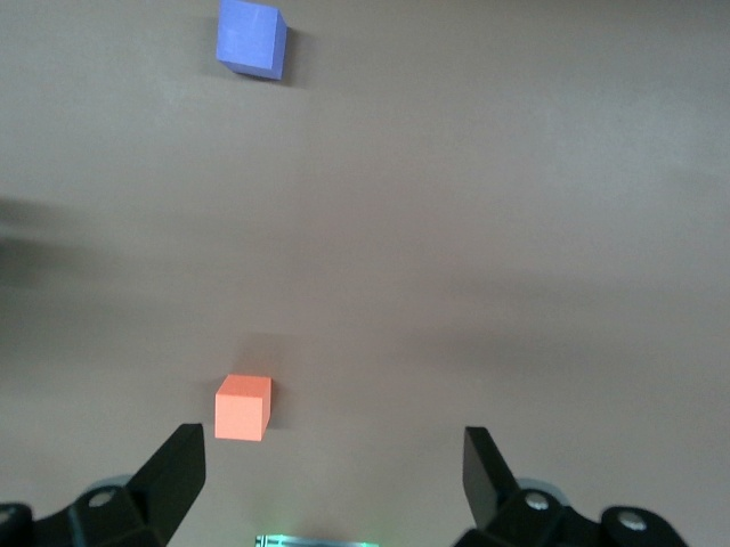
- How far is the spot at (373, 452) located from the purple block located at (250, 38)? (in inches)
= 22.1
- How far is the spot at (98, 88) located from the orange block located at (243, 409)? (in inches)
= 16.9
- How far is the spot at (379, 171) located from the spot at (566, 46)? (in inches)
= 10.6
